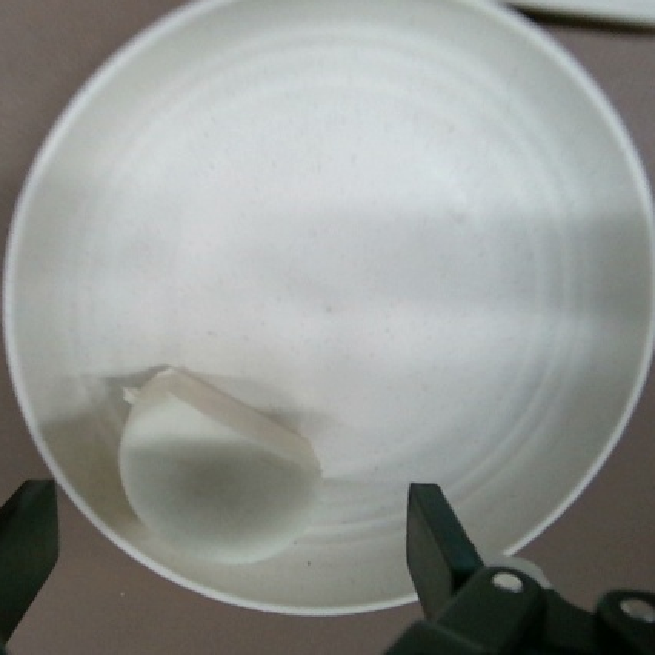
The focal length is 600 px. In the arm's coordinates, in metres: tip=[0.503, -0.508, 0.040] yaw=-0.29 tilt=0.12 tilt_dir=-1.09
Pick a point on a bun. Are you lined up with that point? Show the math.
Bun: at (214, 480)
Where the gripper would land: (230, 474)
Gap right in the image ≈ -0.005 m
Gap up in the image ≈ -0.001 m
Image right, in the arm's axes = (cos(yaw), sin(yaw)) = (cos(-0.29), sin(-0.29)) = (0.958, -0.286)
Image up, in the arm's axes = (-sin(yaw), cos(yaw)) = (0.286, 0.958)
Move = gap right × image right + gap up × image up = -0.005 × (0.958, -0.286) + (-0.001) × (0.286, 0.958) = (-0.005, 0.000) m
Goal = tip + move = (0.503, -0.508) + (-0.005, 0.000) = (0.498, -0.508) m
Length of the move = √((-0.005)² + 0.000²) = 0.005 m
Lined up (within 0.02 m)? 0.005 < 0.02, so yes
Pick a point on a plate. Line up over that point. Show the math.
Plate: at (388, 226)
Where the gripper would land: (230, 474)
Gap right in the image ≈ 0.055 m
Gap up in the image ≈ 0.076 m
Image right, in the arm's axes = (cos(yaw), sin(yaw)) = (cos(-0.29), sin(-0.29)) = (0.958, -0.286)
Image up, in the arm's axes = (-sin(yaw), cos(yaw)) = (0.286, 0.958)
Move = gap right × image right + gap up × image up = 0.055 × (0.958, -0.286) + 0.076 × (0.286, 0.958) = (0.074, 0.057) m
Goal = tip + move = (0.503, -0.508) + (0.074, 0.057) = (0.577, -0.451) m
Length of the move = √(0.074² + 0.057²) = 0.093 m
Lined up to begin with (within 0.02 m)? 0.093 ≥ 0.02, so no
